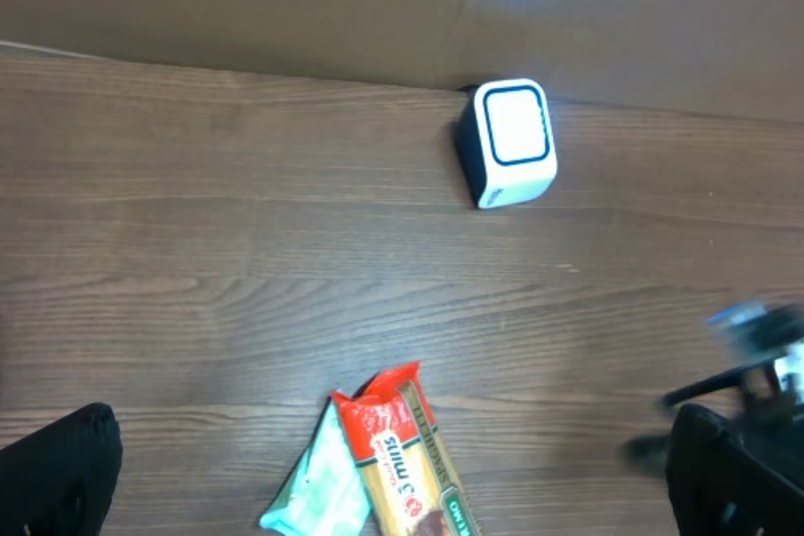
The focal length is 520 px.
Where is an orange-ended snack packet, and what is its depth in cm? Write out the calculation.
Location: (403, 461)
Opposite edges: (363, 478), (443, 448)
Apparent size = sqrt((443 - 363)^2 + (478 - 448)^2) = 85 px
Physical size: about 8.1 cm
Distance from the camera = focal length * physical size / apparent size = 520 * 8.1 / 85 = 49.6 cm
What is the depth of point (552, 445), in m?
0.534
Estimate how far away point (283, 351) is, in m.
0.512
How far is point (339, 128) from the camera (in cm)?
61.3
